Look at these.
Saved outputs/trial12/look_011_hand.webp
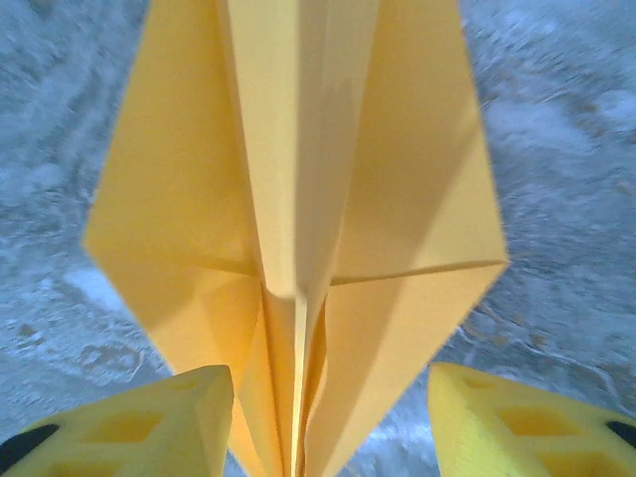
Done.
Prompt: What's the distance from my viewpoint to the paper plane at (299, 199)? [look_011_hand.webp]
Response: 0.10 m

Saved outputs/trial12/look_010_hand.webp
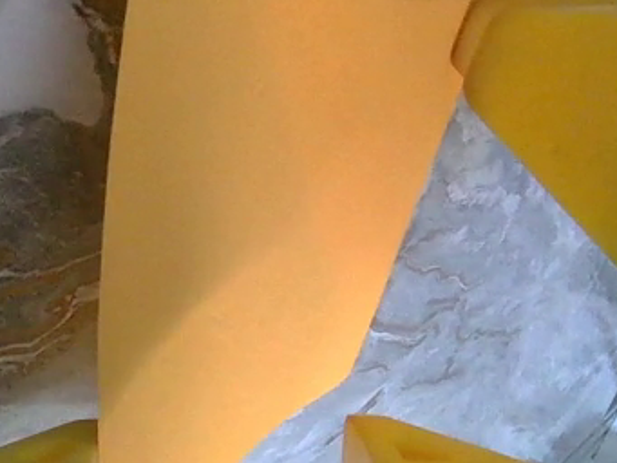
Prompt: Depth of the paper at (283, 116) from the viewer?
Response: 0.11 m

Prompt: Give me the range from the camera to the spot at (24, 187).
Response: 0.08 m

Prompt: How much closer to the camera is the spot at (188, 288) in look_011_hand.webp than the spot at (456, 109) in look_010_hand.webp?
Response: 0.04 m

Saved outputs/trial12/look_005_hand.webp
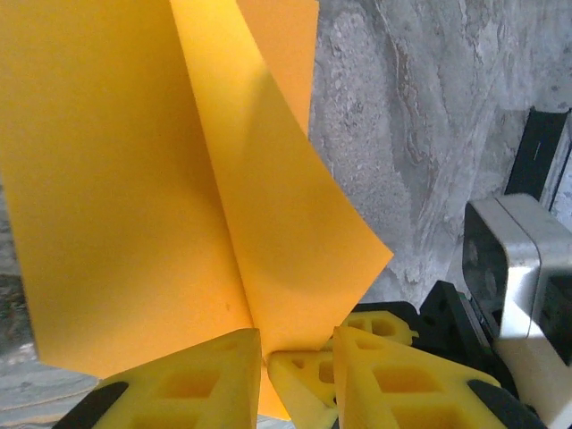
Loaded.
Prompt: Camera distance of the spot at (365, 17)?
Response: 0.15 m

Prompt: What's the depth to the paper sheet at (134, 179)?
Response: 0.10 m

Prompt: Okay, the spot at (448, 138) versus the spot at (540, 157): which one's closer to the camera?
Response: the spot at (448, 138)

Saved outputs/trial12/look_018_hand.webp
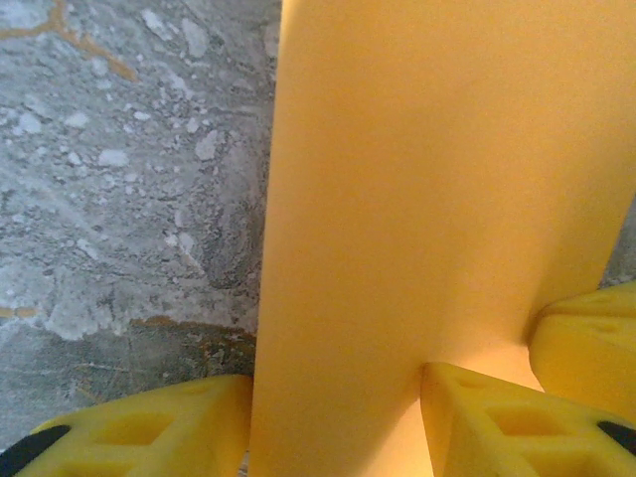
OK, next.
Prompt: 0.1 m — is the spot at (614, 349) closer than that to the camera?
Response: yep

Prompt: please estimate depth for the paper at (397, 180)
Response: 0.08 m

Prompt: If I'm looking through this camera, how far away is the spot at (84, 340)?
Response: 0.08 m

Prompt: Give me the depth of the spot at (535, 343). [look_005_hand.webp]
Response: 0.12 m

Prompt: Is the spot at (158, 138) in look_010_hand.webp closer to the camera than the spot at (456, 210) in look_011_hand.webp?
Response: yep

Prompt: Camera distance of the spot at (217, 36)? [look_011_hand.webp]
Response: 0.11 m

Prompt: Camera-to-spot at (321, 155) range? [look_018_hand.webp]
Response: 0.07 m

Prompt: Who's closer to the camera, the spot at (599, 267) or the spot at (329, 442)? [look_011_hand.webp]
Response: the spot at (329, 442)

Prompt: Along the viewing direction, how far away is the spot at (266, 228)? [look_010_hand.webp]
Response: 0.12 m

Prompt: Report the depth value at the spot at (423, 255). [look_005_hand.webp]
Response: 0.29 m

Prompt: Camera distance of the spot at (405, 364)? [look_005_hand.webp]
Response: 0.07 m

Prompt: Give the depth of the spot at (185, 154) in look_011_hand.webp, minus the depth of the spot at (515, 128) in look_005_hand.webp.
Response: -0.31 m

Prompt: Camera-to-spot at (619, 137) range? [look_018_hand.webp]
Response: 0.08 m

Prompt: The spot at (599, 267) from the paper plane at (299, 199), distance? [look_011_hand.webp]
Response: 0.12 m

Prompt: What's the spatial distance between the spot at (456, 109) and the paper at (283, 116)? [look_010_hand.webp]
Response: 0.06 m

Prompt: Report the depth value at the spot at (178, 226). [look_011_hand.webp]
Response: 0.11 m

